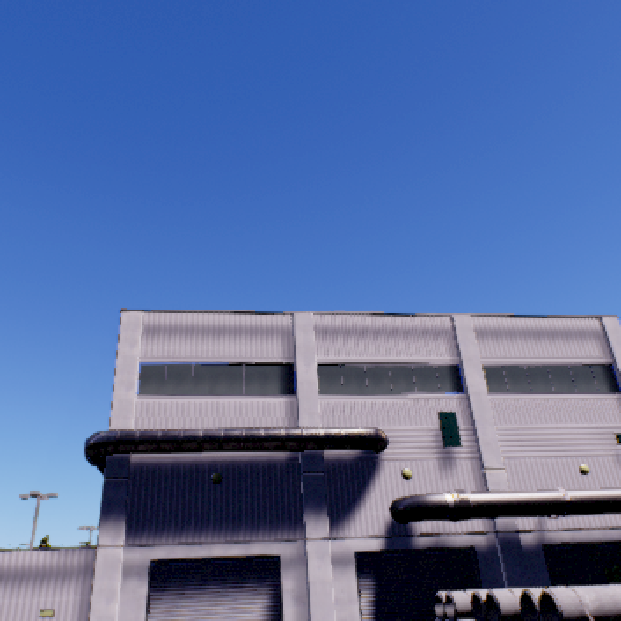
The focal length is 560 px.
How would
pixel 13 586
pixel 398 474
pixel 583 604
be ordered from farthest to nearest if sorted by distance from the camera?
pixel 398 474
pixel 13 586
pixel 583 604

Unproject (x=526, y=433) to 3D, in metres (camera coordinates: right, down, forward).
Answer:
(9.81, 5.75, 26.46)

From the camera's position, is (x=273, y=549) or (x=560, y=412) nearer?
(x=273, y=549)

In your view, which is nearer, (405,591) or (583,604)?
(583,604)

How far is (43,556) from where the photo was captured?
68.8 feet

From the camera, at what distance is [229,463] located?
23.6 metres

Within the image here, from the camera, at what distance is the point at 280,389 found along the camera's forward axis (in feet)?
83.9

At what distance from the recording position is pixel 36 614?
20.1 meters

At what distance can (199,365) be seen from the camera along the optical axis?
2547cm

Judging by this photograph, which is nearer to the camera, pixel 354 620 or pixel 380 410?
pixel 354 620

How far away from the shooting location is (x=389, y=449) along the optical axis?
2505cm

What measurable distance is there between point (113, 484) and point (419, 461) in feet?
42.2

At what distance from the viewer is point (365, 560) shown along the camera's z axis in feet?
76.0

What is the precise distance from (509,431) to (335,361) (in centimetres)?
850

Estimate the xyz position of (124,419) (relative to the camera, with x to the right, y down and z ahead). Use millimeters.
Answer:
(-7900, 4721, 23506)

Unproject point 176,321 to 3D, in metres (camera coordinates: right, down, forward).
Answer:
(-6.31, 0.64, 26.11)

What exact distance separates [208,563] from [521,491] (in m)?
13.0

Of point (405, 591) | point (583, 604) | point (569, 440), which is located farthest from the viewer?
point (569, 440)

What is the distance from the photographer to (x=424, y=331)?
91.9 ft

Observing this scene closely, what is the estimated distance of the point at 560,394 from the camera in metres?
27.7

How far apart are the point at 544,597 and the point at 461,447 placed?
12.8m

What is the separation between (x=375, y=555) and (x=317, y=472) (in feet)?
13.0

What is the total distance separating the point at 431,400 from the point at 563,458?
633 cm
